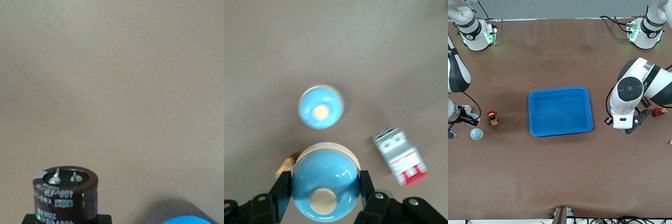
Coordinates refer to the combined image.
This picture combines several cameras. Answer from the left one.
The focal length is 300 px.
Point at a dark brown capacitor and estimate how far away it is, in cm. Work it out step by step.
Pixel: (66, 222)
Edge pixels: (35, 222), (97, 222)
Span in pixels = 97 - 35 = 62 px
Real span ≈ 2.8 cm
Depth = focal length × real span / span in pixels = 300 × 2.8 / 62 = 13.5 cm
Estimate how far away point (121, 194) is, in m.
0.335
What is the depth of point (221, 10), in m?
0.291
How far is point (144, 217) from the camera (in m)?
0.333
